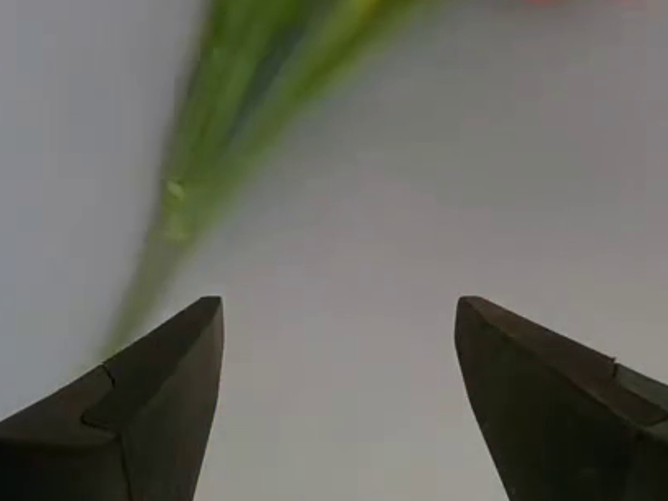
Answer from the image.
How far off is the point at (194,234) from whoever took this picture?
Options: 6.2 cm | 10.6 cm | 18.1 cm
18.1 cm
Compute the depth of the point at (273,23) in camera coordinates.
Options: 31.3 cm | 15.4 cm | 63.3 cm | 128.1 cm
15.4 cm
Checking: how far is the point at (665,380) from my camera right now?
Options: 10.4 cm | 16.6 cm
16.6 cm
How far is the point at (325,375) from me, looking through this camera?
Options: 18.8 cm | 76.3 cm | 153.8 cm | 37.9 cm
18.8 cm
What distance is the point at (447,41) from the camera at?
Options: 14.9 cm | 2.4 cm | 8.1 cm | 4.4 cm
14.9 cm
How far is the point at (273,23) located from the point at (194,234)?
Options: 3.7 cm | 7.4 cm
7.4 cm
